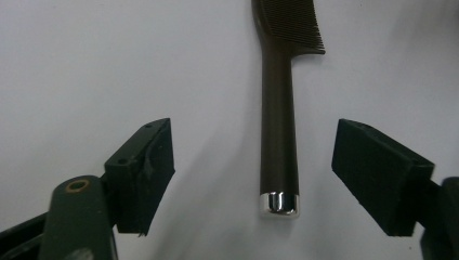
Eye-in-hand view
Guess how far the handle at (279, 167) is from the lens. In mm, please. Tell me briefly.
Along the camera's viewing axis, the handle at (279, 167) is 116 mm out.

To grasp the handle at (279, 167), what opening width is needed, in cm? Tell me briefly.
The real-world width of the handle at (279, 167) is close to 1.7 cm.

